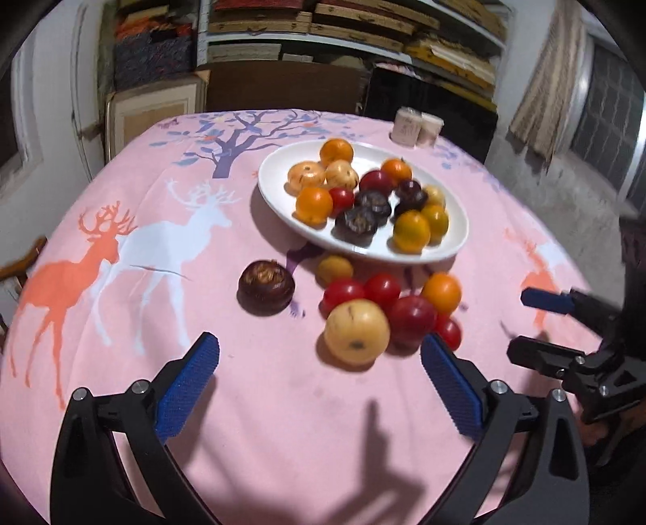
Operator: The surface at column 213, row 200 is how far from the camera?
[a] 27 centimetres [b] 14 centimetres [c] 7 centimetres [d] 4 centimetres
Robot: a
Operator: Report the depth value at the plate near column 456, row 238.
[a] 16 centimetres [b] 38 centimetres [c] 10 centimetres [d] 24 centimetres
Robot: d
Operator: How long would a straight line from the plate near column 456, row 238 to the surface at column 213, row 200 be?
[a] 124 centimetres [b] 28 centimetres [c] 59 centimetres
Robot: b
